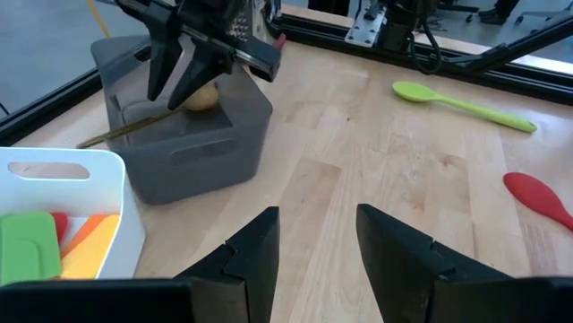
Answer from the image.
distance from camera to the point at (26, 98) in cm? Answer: 168.1 centimetres
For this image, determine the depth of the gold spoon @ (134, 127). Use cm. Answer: 32.6 centimetres
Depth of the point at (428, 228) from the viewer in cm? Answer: 27.7 centimetres
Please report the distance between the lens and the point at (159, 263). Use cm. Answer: 23.7 centimetres
